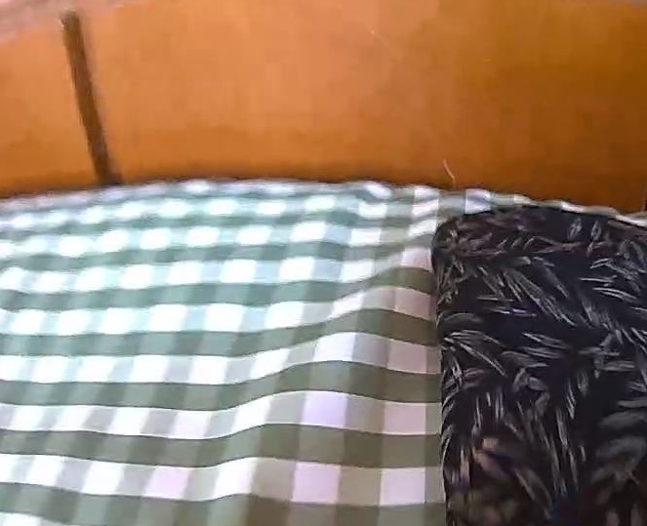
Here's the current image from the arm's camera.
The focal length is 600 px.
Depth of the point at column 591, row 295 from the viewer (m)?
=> 0.19 m.
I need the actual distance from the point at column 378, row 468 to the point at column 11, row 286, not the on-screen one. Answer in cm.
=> 25 cm.
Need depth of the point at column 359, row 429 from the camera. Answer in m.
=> 0.21 m.
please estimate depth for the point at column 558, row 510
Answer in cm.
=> 14 cm.
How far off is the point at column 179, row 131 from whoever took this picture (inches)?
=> 16 in.
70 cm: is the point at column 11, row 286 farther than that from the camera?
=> No.
